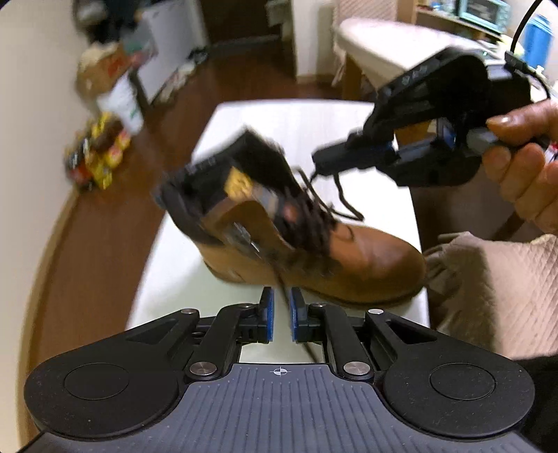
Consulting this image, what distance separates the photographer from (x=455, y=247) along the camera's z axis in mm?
657

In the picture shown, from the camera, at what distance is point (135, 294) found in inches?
39.75

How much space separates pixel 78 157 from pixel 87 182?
199 millimetres

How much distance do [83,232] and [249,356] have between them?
148.7 centimetres

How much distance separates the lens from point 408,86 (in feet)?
0.507

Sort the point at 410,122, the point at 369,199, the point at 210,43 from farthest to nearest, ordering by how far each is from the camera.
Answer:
the point at 210,43 > the point at 369,199 > the point at 410,122

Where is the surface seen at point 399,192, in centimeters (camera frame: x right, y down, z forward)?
(19.2, -5.8, 38.2)

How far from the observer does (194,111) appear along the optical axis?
1787 millimetres

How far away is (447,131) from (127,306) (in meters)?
1.220

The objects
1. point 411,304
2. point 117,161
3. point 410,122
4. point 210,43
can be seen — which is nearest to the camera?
point 410,122

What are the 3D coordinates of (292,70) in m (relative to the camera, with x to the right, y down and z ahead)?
(0.123, -1.435, 2.051)

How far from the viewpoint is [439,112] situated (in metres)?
0.170

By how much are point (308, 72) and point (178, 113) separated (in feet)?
3.523

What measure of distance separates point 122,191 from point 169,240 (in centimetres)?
130.6

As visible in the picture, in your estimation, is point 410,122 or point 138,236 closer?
point 410,122

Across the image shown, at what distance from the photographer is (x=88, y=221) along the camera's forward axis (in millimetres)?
1278

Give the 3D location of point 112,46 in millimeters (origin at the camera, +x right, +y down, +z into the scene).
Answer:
(-1189, -1300, 1224)

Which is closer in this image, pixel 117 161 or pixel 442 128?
pixel 442 128

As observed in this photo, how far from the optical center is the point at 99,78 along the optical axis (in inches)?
47.95

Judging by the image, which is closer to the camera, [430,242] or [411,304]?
[411,304]

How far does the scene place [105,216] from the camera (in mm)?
1285

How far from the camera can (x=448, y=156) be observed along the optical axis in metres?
0.192

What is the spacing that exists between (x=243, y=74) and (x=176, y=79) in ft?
2.153
